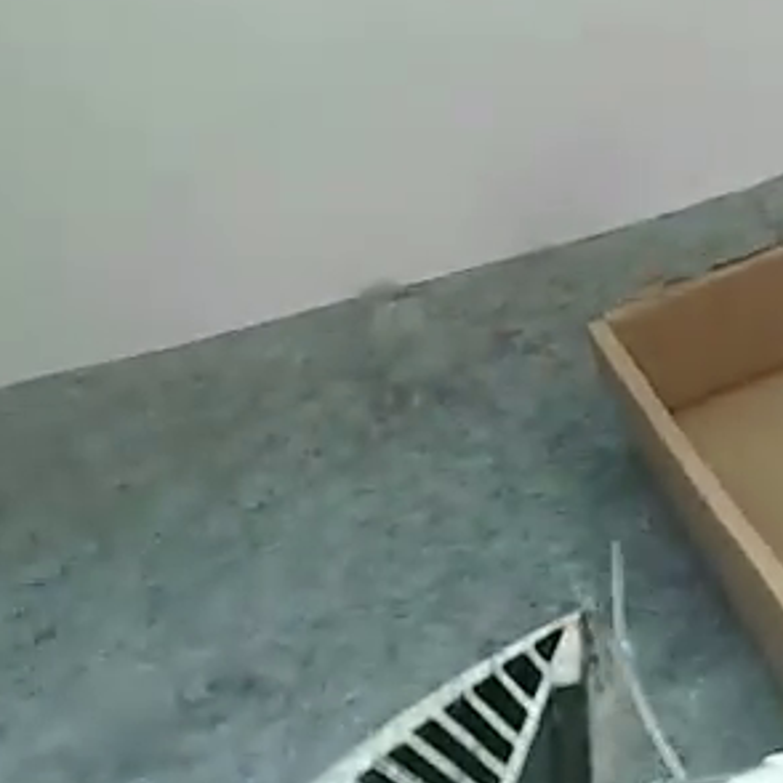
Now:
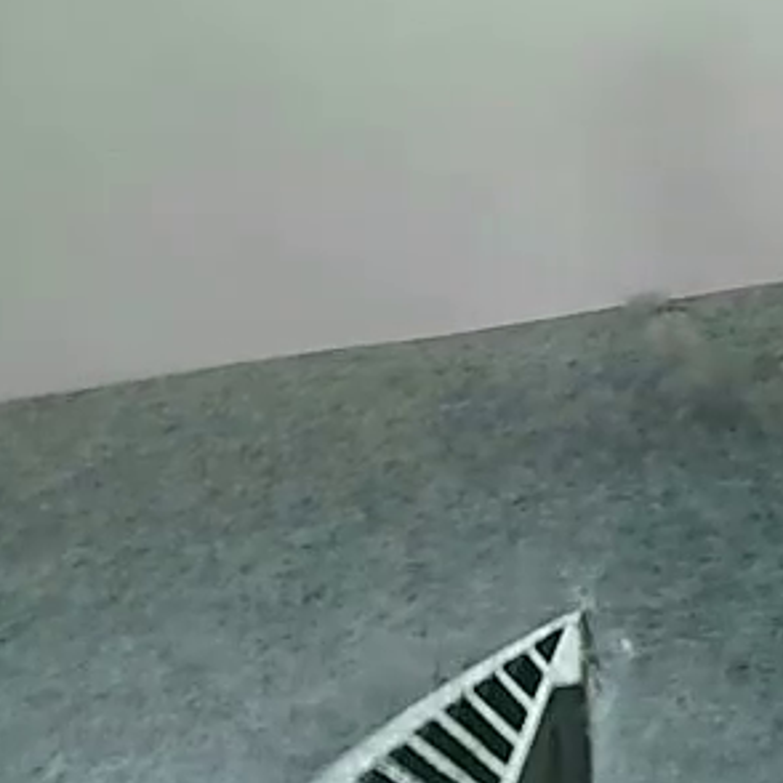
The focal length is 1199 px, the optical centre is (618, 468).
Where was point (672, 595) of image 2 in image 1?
[418, 582]
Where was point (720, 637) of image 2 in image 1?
[467, 618]
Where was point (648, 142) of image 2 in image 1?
[356, 128]
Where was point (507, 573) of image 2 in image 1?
[250, 584]
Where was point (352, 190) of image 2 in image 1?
[46, 204]
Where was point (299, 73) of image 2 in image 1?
out of view
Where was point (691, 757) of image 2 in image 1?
hidden
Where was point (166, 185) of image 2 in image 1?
out of view
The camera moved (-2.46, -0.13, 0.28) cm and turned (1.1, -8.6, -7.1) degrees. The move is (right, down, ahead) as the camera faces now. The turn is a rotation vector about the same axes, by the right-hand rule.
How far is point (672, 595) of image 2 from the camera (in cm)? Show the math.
Same point in image 1: (418, 582)
Lens distortion: small
Corrected for the turn = (418, 582) rotated by (-1.1, 8.6, 7.1) degrees = (585, 589)
Disparity in x = 585 − 672 = -87 px
Pixels from centre = 585 − 618 = -33 px
Depth = (focal length × move right − pixels from centre × move ahead) ÷ disparity = (1199 × (-2.46) − (-33) × 0.28) ÷ (-87) = (-2949.54 − (-9.24)) ÷ (-87) = -2940.3 ÷ (-87) = 33.8 cm
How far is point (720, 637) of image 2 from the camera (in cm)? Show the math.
Same point in image 1: (467, 618)
Lens distortion: small
Corrected for the turn = (467, 618) rotated by (-1.1, 8.6, 7.1) degrees = (629, 631)
Disparity in x = 629 − 720 = -91 px
Pixels from centre = 629 − 618 = 11 px
Depth = (focal length × move right − pixels from centre × move ahead) ÷ disparity = (1199 × (-2.46) − 11 × 0.28) ÷ (-91) = (-2949.54 − 3.08) ÷ (-91) = -2952.62 ÷ (-91) = 32.4 cm
